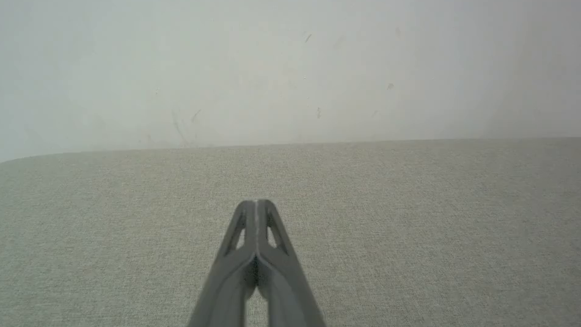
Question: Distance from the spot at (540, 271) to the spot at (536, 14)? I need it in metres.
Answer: approximately 0.480 metres

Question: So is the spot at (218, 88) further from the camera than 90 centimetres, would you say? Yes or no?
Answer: no

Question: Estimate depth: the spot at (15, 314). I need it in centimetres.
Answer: approximately 18.8 centimetres

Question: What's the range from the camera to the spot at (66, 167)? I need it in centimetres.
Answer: approximately 36.4 centimetres

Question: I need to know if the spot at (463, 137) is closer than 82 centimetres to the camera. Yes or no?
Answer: yes

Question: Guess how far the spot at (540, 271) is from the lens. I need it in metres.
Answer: approximately 0.227 metres

